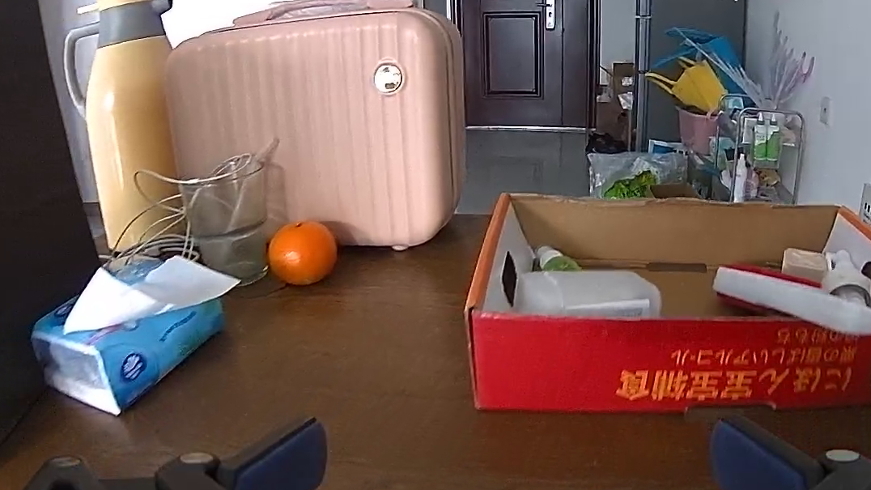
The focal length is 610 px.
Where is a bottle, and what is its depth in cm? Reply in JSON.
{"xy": [562, 293], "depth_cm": 38.2}
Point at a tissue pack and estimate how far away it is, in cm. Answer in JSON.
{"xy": [112, 367], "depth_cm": 33.6}
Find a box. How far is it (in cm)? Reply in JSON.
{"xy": [692, 355], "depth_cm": 34.2}
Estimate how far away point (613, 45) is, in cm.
447.7
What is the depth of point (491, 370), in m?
0.355
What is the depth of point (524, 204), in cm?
54.6
